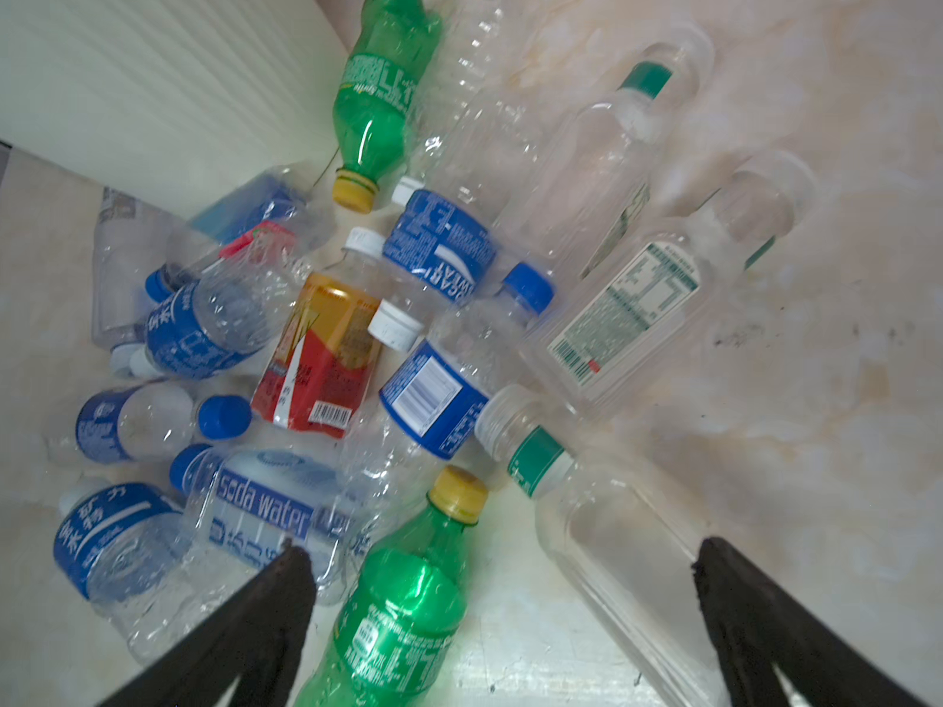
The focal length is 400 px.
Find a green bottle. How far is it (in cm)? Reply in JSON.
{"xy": [401, 600], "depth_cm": 19.5}
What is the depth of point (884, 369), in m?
0.202
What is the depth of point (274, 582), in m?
0.081
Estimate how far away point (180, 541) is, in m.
0.276
